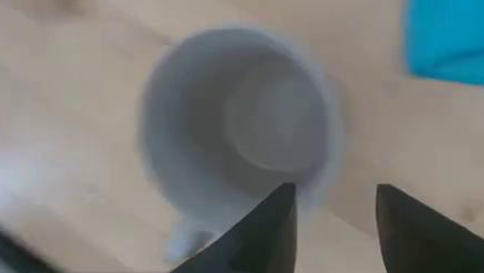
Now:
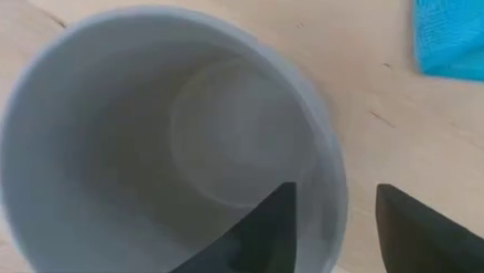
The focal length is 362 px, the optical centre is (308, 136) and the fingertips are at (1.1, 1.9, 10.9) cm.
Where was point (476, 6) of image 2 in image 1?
[449, 26]
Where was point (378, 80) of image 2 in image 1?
[379, 75]
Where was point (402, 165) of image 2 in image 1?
[395, 141]
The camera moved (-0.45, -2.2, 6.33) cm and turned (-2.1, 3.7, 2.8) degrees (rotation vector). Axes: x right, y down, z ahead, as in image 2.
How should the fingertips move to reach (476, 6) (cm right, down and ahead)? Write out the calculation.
Same point in image 1: (449, 26)
Lens distortion: small
With the camera's turn undone = (449, 26) rotated by (2.1, -3.7, -2.8) degrees = (418, 8)
Parallax in x = 418 - 476 = -58 px
Pixels from centre = 418 - 308 = 110 px
Depth = (focal length · move right - pixels from centre · move ahead) / parallax = (362 · (-0.45) - 110 · 6.33) / (-58) = (-162.9 - 696.3) / (-58) = -859.2 / (-58) = 14.8 cm
Right of the camera = (x - centre x) · depth / focal length = (476 - 308) · 14.8 / 362 = 6.9 cm
Down from the camera = (y - centre y) · depth / focal length = (6 - 136) · 14.8 / 362 = -5.3 cm
From the fingertips = (right, down, depth) - fingertips = (6.9, -5.3, 14.8) - (1.1, 1.9, 10.9) = (5.8, -7.2, 3.9) cm
Between the fingers? no
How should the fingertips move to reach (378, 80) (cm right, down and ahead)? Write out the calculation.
Same point in image 1: (379, 75)
Lens distortion: small
With the camera's turn undone = (379, 75) rotated by (2.1, -3.7, -2.8) degrees = (352, 59)
Parallax in x = 352 - 378 = -26 px
Pixels from centre = 352 - 308 = 44 px
Depth = (focal length · move right - pixels from centre · move ahead) / parallax = (362 · (-0.45) - 44 · 6.33) / (-26) = (-162.9 - 278.52) / (-26) = -441.42 / (-26) = 17.0 cm
Right of the camera = (x - centre x) · depth / focal length = (378 - 308) · 17.0 / 362 = 3.3 cm
Down from the camera = (y - centre y) · depth / focal length = (80 - 136) · 17.0 / 362 = -2.6 cm
From the fingertips = (right, down, depth) - fingertips = (3.3, -2.6, 17.0) - (1.1, 1.9, 10.9) = (2.2, -4.5, 6.1) cm
Between the fingers? no
